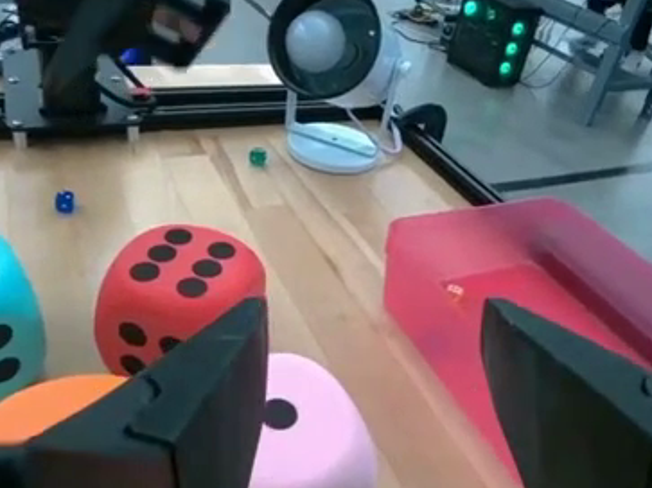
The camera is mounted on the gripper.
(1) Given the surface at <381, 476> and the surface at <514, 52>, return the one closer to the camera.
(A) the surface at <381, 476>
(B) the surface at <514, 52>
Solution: (A)
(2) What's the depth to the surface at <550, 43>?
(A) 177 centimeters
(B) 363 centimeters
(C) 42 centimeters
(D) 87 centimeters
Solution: (B)
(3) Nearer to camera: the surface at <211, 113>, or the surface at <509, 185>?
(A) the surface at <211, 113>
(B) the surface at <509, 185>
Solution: (A)
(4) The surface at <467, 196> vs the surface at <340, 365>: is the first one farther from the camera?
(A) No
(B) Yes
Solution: (B)
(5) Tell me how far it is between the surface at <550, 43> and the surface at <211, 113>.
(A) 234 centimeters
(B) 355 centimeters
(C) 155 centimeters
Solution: (B)
